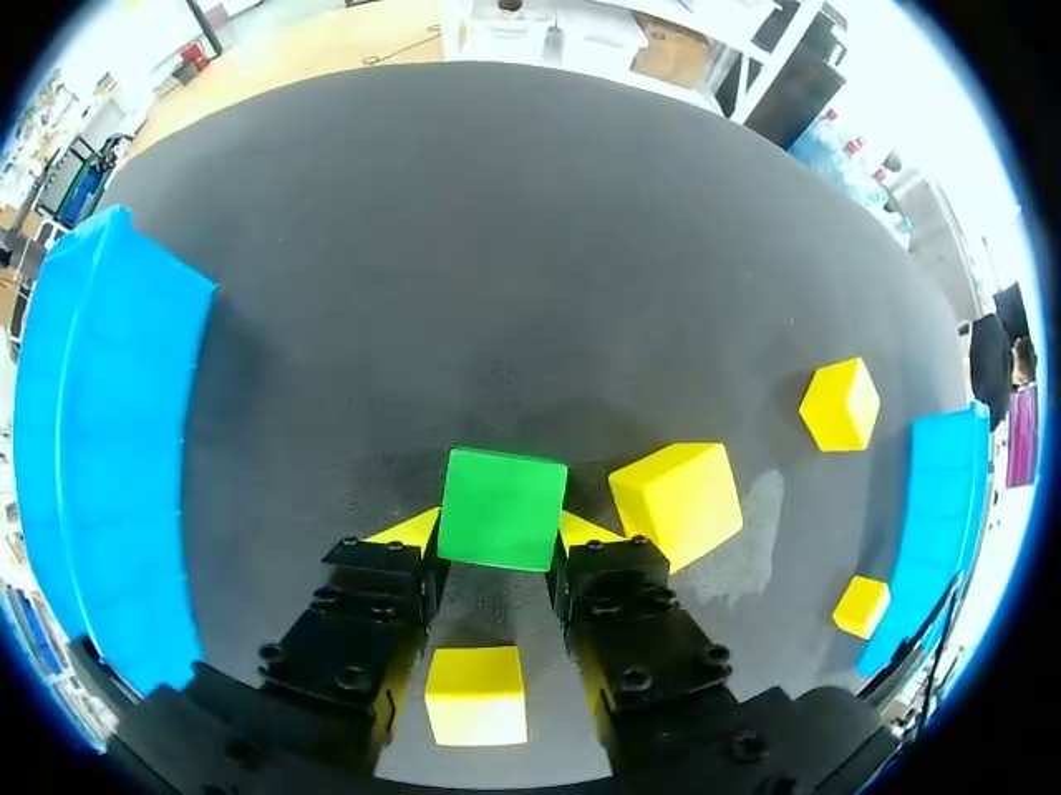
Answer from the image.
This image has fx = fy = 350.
The camera depth at the green cube at [501, 510] is 89 millimetres.
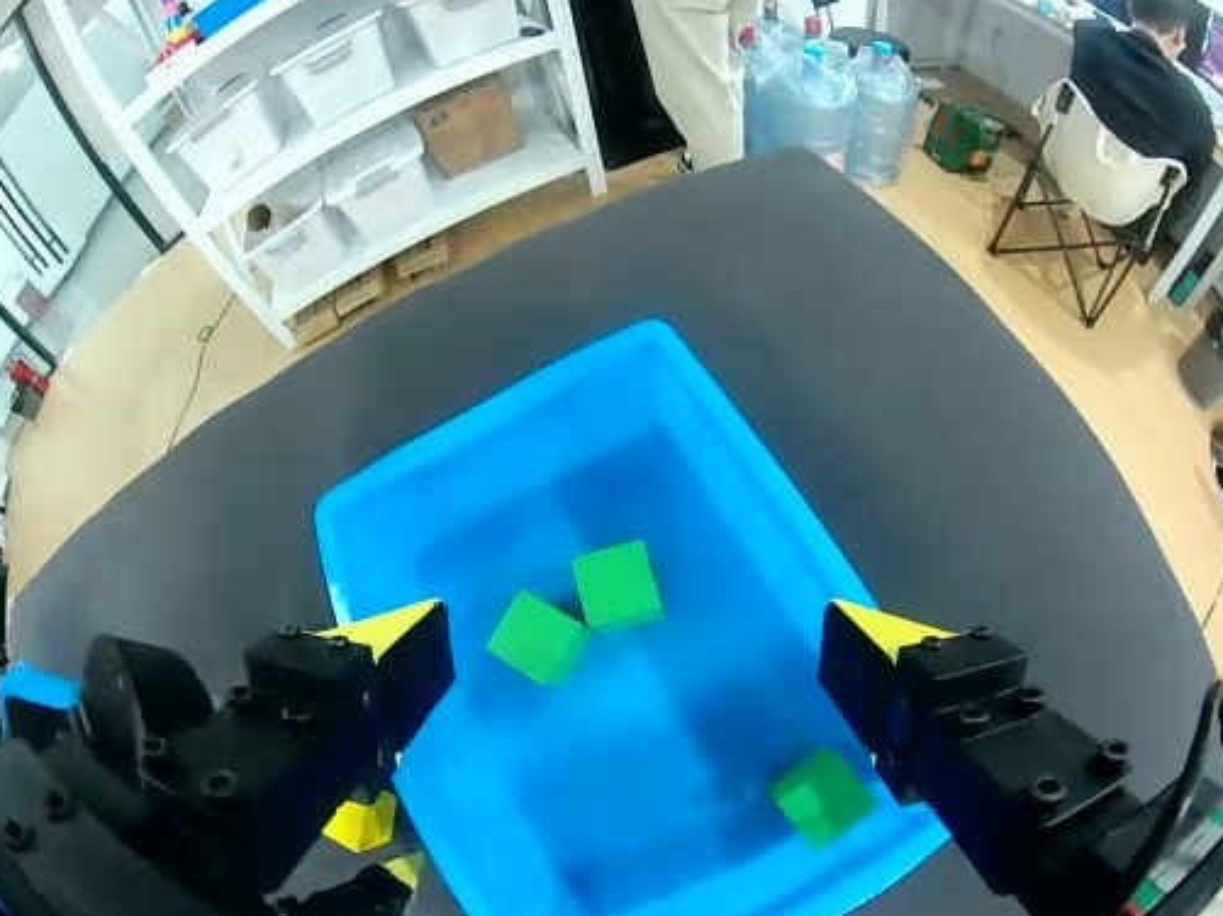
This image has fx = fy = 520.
The camera depth at the green cubes at [617, 583] is 195 millimetres.
